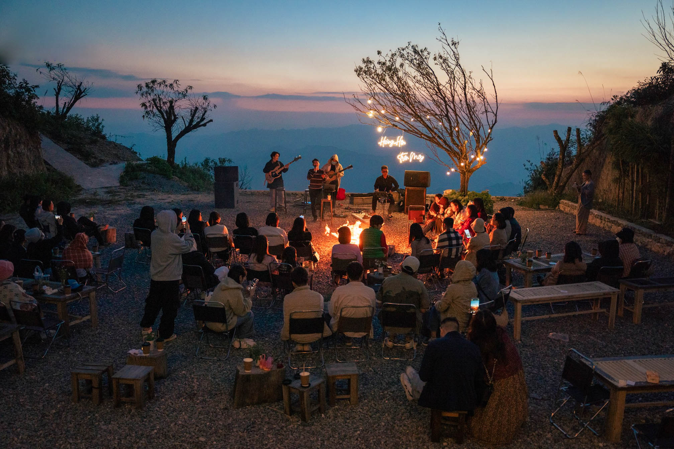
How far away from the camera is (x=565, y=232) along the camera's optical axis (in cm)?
1345

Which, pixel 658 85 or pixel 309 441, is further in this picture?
pixel 658 85

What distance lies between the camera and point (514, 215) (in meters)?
16.3

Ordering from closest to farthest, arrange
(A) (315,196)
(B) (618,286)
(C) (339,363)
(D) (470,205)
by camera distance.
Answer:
(C) (339,363) < (B) (618,286) < (D) (470,205) < (A) (315,196)

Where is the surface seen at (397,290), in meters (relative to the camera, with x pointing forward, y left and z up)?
(6.23, -0.75, -0.82)

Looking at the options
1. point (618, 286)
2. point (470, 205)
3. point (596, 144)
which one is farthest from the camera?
point (596, 144)

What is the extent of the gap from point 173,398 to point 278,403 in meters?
1.13

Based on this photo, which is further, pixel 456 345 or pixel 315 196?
pixel 315 196

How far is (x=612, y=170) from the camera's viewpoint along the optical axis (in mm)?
15492

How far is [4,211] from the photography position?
15.0 metres

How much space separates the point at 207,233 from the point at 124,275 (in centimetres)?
186

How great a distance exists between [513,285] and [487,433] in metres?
4.89

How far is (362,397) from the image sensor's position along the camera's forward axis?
5387 millimetres

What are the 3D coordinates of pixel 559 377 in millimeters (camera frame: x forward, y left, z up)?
(5828, -2593, -1783)

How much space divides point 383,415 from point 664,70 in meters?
16.0

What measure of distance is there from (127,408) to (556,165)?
1962 cm

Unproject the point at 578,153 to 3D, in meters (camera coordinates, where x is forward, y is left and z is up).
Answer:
(17.48, -8.42, 2.48)

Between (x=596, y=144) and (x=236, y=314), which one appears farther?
(x=596, y=144)

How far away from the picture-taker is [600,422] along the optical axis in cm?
495

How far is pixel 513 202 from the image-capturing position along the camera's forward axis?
61.7 ft

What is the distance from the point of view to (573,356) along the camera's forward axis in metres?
5.94

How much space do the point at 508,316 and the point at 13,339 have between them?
6672 millimetres

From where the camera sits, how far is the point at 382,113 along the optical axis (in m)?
17.6
